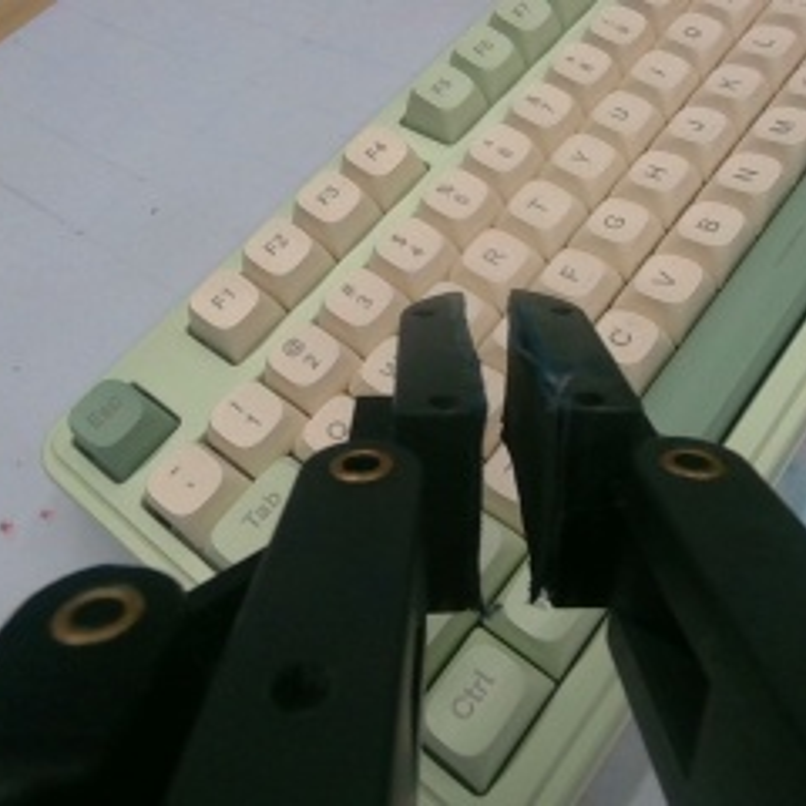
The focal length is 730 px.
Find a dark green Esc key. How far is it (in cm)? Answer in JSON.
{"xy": [119, 424], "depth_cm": 16.2}
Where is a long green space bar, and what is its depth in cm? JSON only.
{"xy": [784, 253], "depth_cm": 16.3}
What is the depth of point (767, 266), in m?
0.162
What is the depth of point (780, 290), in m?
0.158
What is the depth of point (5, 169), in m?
0.290
